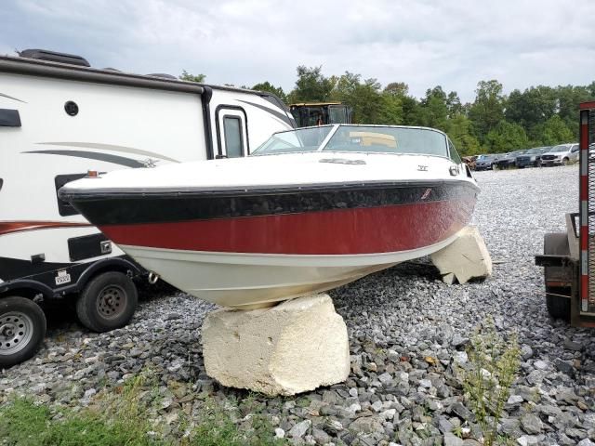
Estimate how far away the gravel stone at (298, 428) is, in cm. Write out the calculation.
Opposite edges: (292, 437), (309, 419)
Actual size ≈ 15.5 cm
Size in the image = √((309 - 292)² + (437 - 419)²) = 25 px
Focal length ≈ 440 px
Depth = focal length · actual size / size in the image = 440 · 15.5 / 25 = 272.8 cm
